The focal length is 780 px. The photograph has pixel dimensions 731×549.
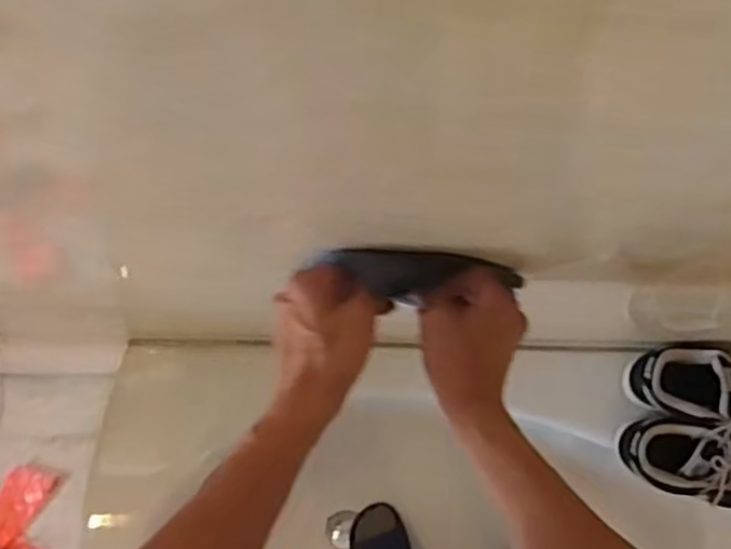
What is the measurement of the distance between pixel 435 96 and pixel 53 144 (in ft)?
2.664

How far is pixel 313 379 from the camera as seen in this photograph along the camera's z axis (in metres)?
0.536

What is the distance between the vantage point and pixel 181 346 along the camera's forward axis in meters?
1.181

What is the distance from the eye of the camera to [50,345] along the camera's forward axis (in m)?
1.791

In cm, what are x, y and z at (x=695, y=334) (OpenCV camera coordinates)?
(43.7, 7.7, 96.2)

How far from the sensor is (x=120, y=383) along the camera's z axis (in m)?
1.169

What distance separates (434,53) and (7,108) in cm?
83.4

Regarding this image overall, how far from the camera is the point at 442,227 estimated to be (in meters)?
1.334

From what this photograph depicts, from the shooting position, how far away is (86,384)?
1.769m

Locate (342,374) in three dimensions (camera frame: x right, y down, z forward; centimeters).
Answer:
(-1.1, 7.0, 54.1)

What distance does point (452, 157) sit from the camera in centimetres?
128.4

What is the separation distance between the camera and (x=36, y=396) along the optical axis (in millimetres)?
1767

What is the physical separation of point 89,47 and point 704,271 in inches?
48.13

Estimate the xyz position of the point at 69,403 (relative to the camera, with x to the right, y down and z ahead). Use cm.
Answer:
(-58.0, 28.3, 176.8)

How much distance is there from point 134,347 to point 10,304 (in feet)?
2.332

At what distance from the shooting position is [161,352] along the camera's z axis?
3.873 feet
